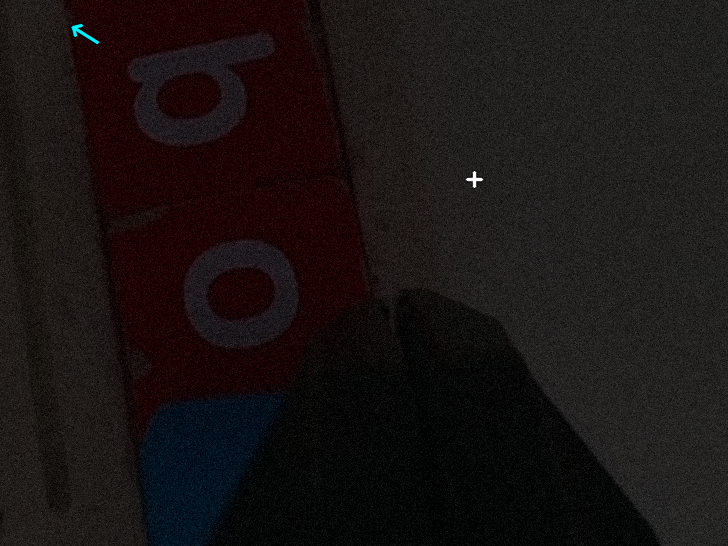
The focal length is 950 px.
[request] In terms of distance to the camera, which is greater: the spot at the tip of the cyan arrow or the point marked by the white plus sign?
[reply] The point marked by the white plus sign.
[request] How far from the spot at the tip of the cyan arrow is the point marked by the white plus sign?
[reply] 5.9 centimetres.
